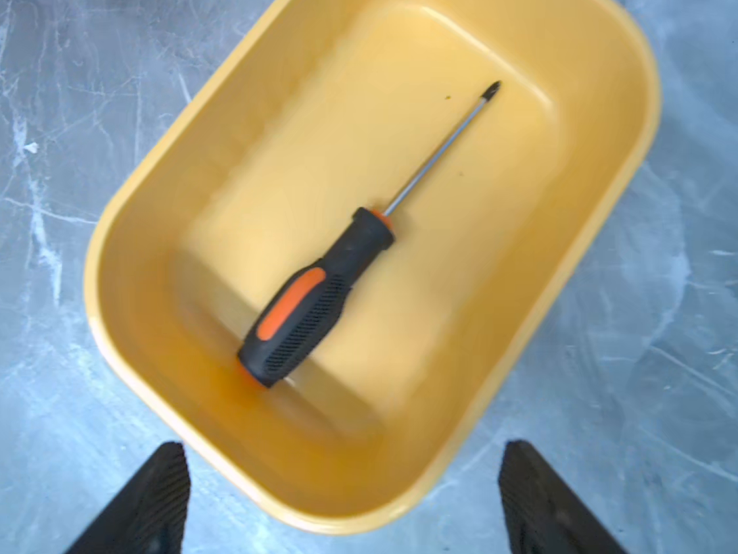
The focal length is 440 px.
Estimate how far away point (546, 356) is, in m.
0.233
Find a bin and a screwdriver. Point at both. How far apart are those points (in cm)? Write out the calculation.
Bin: pixel (152, 268), depth ≈ 21.8 cm
Screwdriver: pixel (316, 301), depth ≈ 20.3 cm
Difference in the image plane ≈ 8.3 cm
Depth difference = 21.8 - 20.3 = 1.5 cm
Total distance = √(difference in the image plane² + depth difference²) = √(8.3² + 1.5²) = 8.4 cm
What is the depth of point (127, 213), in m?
0.184
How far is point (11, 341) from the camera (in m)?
0.234
